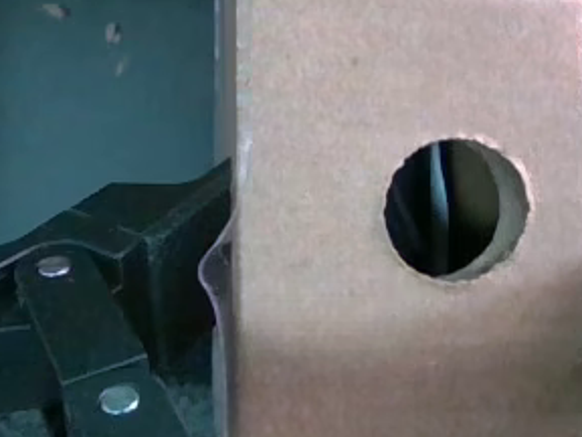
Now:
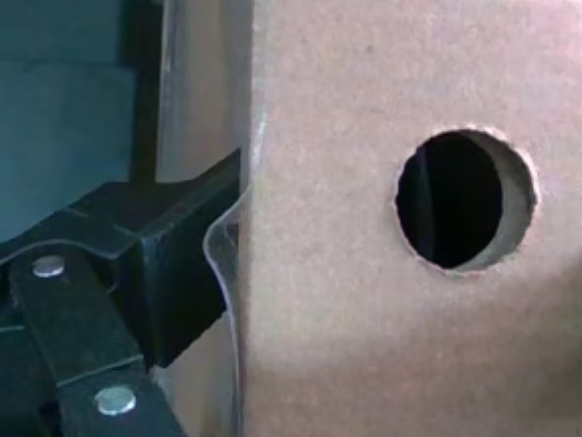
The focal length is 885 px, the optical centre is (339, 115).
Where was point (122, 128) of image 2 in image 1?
hidden
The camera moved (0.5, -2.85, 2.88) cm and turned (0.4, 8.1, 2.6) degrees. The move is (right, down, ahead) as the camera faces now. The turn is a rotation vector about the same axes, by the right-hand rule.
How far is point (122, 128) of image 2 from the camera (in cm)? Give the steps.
Match in image 1: hidden, so can't triangulate
Estimated depth ~ 44.8 cm
